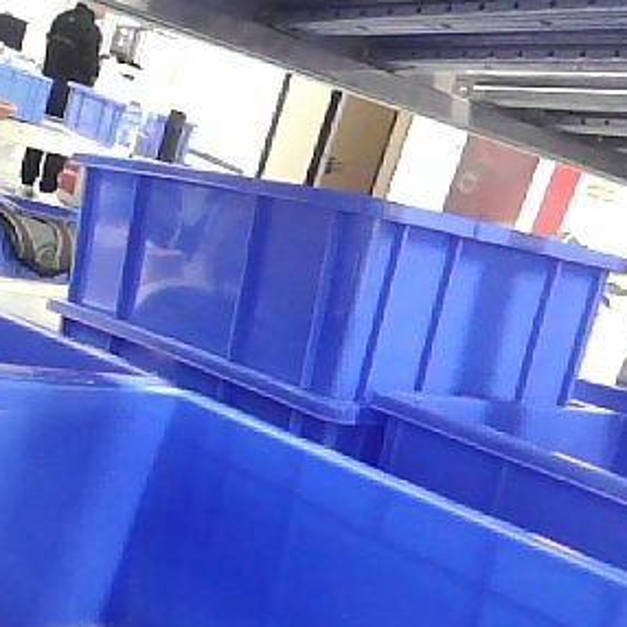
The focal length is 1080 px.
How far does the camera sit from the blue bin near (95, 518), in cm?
68.1 cm
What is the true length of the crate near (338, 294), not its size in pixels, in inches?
20.6 in
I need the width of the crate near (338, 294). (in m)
0.157 m
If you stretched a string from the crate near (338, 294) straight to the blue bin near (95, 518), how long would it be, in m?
0.276 m
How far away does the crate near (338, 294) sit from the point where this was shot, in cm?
83.1 cm
